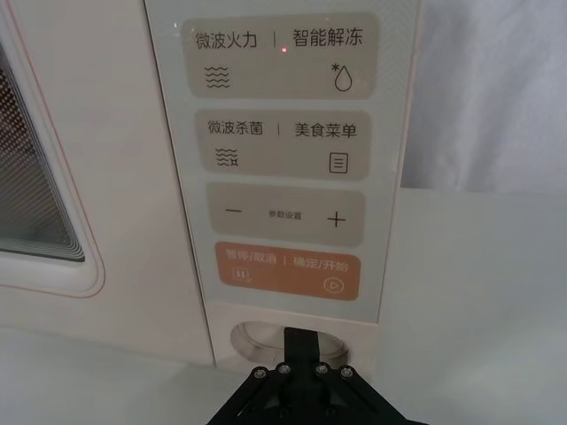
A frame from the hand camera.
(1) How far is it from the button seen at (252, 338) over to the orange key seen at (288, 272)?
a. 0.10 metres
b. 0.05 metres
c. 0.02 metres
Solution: b. 0.05 metres
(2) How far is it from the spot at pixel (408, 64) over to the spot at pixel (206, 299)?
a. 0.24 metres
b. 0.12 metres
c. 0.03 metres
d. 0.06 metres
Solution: b. 0.12 metres
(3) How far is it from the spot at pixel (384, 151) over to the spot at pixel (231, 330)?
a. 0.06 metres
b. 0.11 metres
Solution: b. 0.11 metres
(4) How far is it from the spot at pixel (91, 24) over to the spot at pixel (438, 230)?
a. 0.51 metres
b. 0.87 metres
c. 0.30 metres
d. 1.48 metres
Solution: c. 0.30 metres
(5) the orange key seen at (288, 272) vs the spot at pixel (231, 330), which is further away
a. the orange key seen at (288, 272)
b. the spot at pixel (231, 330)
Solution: b. the spot at pixel (231, 330)
